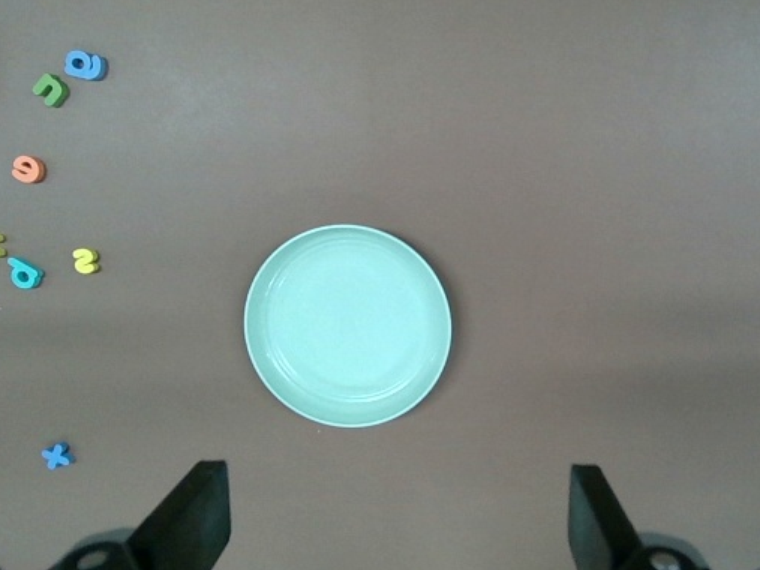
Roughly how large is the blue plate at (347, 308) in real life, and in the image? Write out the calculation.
Real size ~ 19.8 cm
Edges: (245, 326), (450, 326)
Apparent size = 450 - 245 = 205 px
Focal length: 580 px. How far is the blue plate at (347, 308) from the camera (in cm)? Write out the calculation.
Depth = focal length * real size / apparent size = 580 * 19.8 / 205 = 56.0 cm
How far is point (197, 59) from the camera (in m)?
0.542
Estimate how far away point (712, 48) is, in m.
0.527
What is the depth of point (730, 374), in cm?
57.5
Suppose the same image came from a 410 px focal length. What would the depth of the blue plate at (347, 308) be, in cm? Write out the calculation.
Depth = focal length * real size / apparent size = 410 * 19.8 / 205 = 39.6 cm
